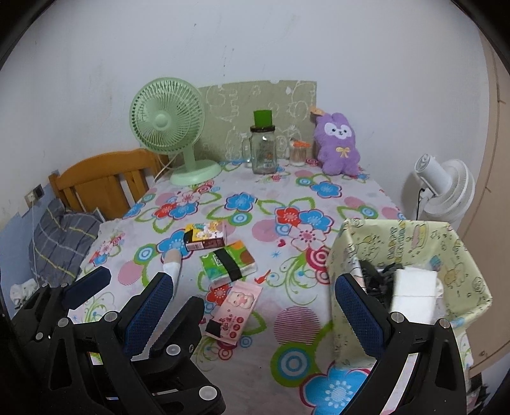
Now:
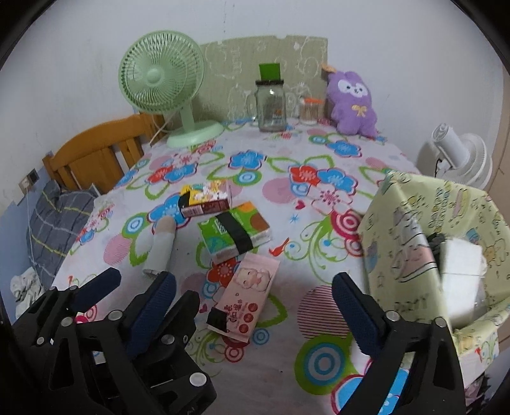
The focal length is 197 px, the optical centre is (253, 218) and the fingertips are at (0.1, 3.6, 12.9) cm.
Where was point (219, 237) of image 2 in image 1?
[216, 268]
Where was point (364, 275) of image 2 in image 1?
[329, 299]
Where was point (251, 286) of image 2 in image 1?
[239, 305]
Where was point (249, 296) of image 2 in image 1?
[238, 311]
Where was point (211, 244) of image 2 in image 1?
[210, 273]
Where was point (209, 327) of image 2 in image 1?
[207, 333]
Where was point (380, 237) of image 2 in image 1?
[336, 269]
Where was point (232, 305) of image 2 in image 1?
[225, 318]
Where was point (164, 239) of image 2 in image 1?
[172, 268]
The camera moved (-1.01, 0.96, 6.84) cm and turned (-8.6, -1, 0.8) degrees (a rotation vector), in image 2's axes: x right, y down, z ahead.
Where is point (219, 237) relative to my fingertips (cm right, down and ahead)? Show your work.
Same point in image 1: (216, 268)
Lens distortion: small
Corrected for the turn = (216, 268) rotated by (8.6, 1, -0.8) degrees = (221, 238)
Parallax in x = 221 - 219 = 2 px, too small to triangulate
Estimated depth ≈ 21.0 cm
Right of the camera = (x - centre x) × depth / focal length = (219 - 253) × 21.0 / 197 = -3.6 cm
Down from the camera = (y - centre y) × depth / focal length = (237 - 218) × 21.0 / 197 = 2.0 cm
Offset = (right, down, depth) - fingertips = (-3.6, 2.0, 21.0) - (0.1, 3.6, 12.9) = (-3.7, -1.6, 8.1) cm
Would closing now pinch that exact spot? no
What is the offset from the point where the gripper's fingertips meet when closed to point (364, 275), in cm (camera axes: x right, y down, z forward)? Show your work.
Same point in image 1: (329, 299)
Lens distortion: too large to triangulate
Estimated depth ≈ 18.1 cm
Right of the camera ≈ 12.0 cm
Down from the camera ≈ 6.1 cm
Offset = (right, down, depth) - fingertips = (12.0, 6.1, 18.1) - (0.1, 3.6, 12.9) = (11.9, 2.5, 5.2) cm
Would closing now pinch that exact spot? no
